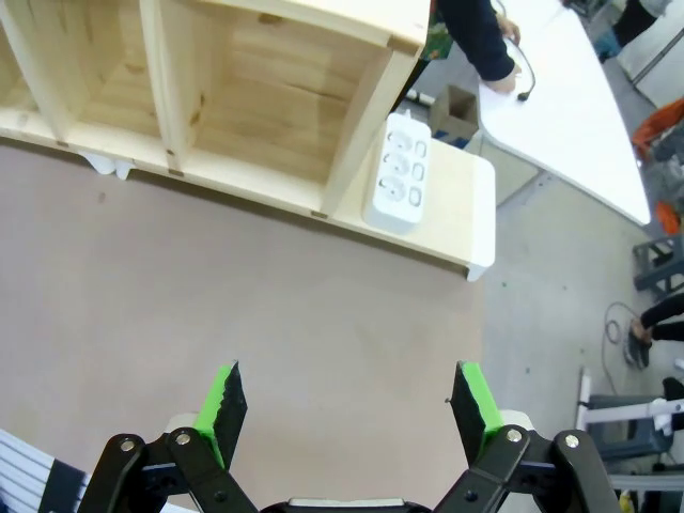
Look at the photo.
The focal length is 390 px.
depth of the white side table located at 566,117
868 millimeters
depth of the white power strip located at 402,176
501 millimeters
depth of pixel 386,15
232 millimeters
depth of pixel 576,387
1650 millimeters
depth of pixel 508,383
1560 millimeters
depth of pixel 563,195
2095 millimeters
